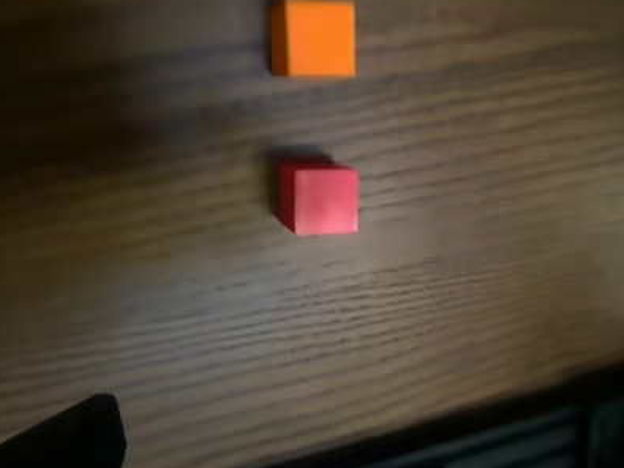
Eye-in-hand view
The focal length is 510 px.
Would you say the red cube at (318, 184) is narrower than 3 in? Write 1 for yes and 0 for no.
1
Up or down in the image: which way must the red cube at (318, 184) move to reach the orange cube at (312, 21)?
up
